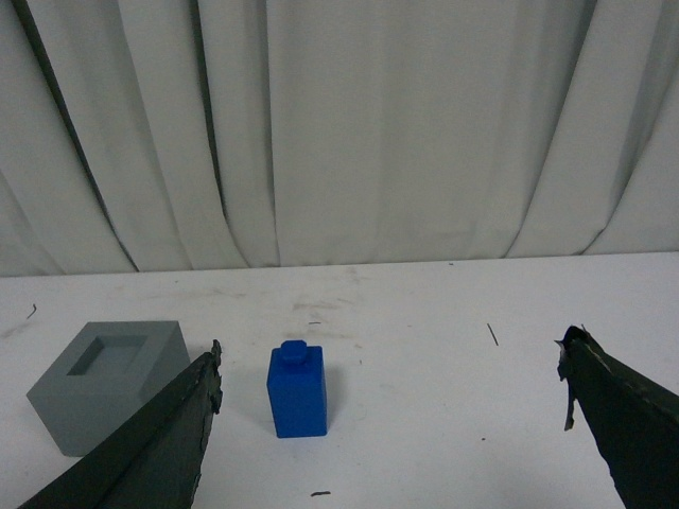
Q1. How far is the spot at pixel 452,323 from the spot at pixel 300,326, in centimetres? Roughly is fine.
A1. 18 cm

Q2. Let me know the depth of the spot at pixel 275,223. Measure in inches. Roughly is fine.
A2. 22 in

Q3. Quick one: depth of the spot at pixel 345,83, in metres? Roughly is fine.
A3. 0.46 m

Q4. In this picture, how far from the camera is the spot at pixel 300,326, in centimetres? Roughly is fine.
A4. 51 cm

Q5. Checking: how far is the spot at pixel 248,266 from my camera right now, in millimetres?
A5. 618 mm

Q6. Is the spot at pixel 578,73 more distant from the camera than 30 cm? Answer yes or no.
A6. yes

